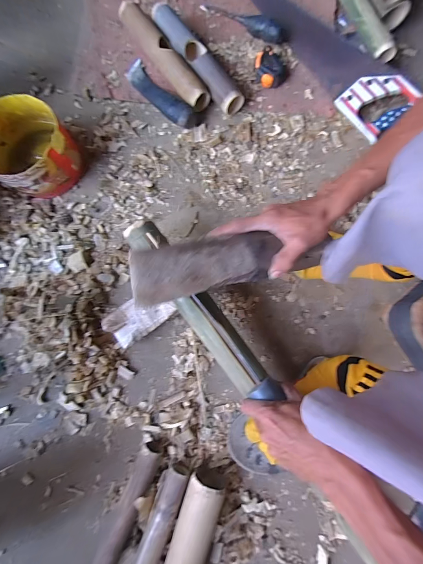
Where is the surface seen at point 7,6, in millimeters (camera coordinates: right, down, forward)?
(-476, -651, 601)

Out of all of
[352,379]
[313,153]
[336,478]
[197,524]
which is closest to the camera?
[336,478]

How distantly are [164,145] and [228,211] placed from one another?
0.646 ft

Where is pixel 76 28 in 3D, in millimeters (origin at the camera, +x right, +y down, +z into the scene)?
(-308, -588, 584)

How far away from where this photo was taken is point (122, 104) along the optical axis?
1.825 ft

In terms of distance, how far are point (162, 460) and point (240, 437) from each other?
0.151 metres

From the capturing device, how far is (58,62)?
578 millimetres

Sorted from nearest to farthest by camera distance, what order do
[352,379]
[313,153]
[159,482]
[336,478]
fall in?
[336,478]
[352,379]
[159,482]
[313,153]

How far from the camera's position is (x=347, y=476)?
0.258m

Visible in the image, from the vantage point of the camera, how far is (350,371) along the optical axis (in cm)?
36.4

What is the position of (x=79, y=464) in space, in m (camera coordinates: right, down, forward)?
(-0.217, 0.298, 0.477)

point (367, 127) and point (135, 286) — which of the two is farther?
point (367, 127)

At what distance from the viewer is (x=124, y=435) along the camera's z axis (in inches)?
18.84

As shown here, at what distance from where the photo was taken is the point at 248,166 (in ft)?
1.735

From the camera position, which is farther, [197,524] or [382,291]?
[382,291]

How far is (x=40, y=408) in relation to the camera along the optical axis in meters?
0.486

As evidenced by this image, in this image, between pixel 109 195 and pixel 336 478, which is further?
pixel 109 195

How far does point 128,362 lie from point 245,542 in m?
0.343

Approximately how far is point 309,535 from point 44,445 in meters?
0.462

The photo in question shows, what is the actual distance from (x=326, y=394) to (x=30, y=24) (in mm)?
946

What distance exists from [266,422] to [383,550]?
132 mm

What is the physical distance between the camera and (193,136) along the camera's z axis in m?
0.542

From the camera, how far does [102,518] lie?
18.19 inches
